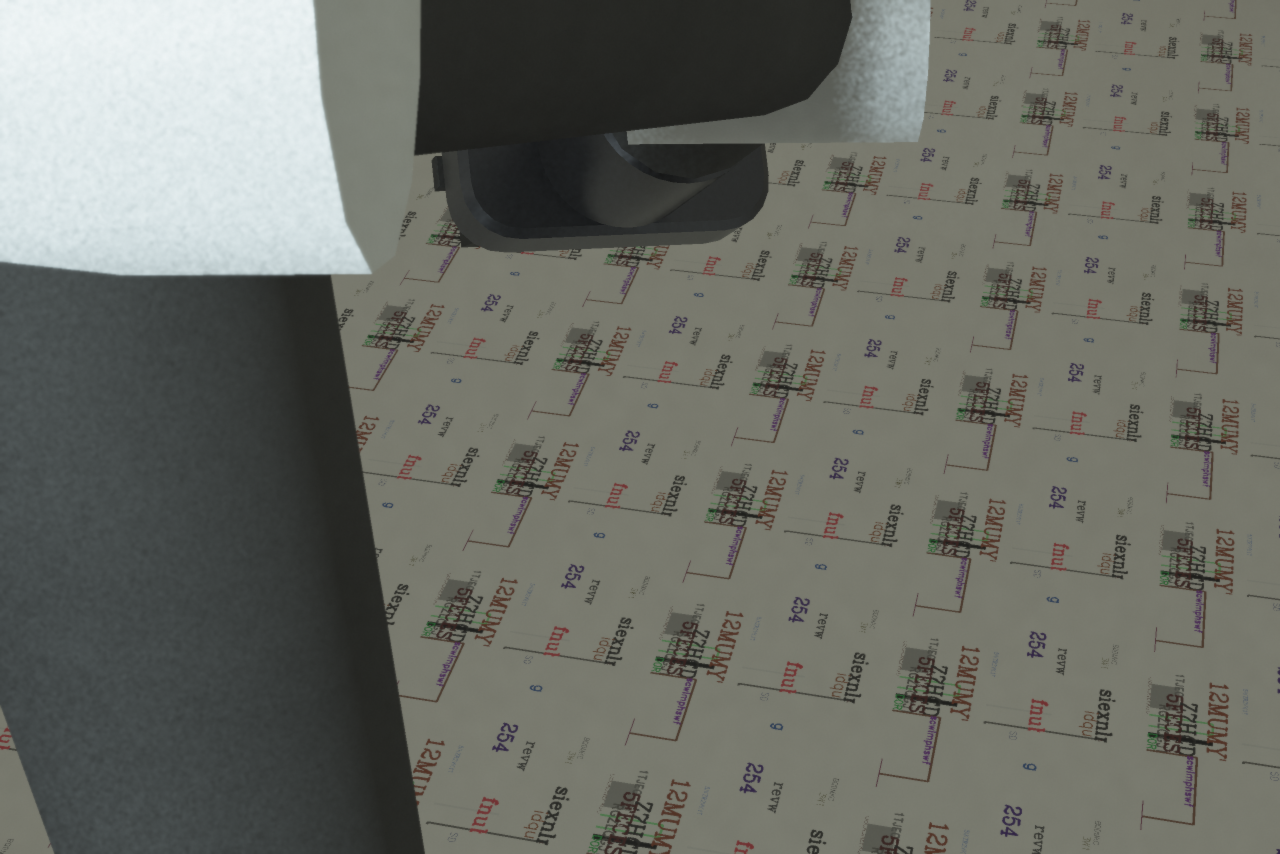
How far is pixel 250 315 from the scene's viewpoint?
0.737 feet

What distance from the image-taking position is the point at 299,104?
183mm

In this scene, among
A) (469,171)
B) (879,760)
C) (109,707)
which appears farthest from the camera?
(879,760)

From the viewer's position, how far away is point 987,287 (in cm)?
256.4

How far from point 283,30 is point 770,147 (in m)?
2.709

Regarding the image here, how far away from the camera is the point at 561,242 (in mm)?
658

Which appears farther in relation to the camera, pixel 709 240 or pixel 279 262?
pixel 709 240

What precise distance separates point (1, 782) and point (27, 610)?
1.795m

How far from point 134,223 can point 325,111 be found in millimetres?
24

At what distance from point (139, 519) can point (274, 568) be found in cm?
2.1

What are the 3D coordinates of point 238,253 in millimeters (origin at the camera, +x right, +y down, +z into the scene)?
(-39, -17, 203)

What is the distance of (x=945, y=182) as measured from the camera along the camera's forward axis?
2.771 meters

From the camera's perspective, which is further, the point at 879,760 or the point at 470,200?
the point at 879,760

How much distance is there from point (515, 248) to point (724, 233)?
6.9cm

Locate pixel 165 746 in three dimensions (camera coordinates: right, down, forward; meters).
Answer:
(-0.059, 0.040, 0.258)

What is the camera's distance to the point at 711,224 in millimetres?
665

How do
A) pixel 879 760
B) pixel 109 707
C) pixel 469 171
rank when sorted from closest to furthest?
pixel 109 707, pixel 469 171, pixel 879 760

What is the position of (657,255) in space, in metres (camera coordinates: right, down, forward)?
(0.022, -0.218, 2.642)

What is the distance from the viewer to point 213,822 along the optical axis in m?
0.269

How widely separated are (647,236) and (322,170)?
1.564ft

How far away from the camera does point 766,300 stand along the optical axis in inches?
100.50

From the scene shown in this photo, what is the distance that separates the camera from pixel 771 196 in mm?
2753
